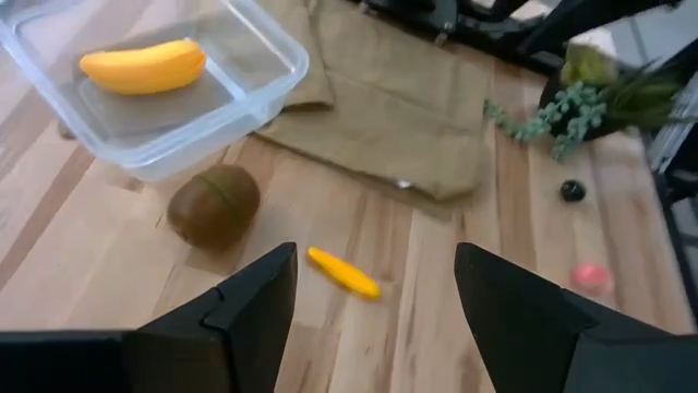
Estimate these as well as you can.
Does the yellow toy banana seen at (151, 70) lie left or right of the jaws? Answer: Left
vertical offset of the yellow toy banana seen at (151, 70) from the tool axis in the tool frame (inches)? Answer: 2.2 inches up
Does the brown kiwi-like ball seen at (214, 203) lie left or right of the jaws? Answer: Left
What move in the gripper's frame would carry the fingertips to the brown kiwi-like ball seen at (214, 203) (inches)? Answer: 4.1 inches to the left, then 1.1 inches down, then 5.0 inches forward
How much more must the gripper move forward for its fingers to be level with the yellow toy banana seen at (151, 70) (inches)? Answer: 8.3 inches
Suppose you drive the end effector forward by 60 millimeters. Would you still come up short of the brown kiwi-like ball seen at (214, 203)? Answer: Yes
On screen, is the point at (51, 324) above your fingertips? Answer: No
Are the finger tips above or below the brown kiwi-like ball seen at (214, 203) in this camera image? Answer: Below
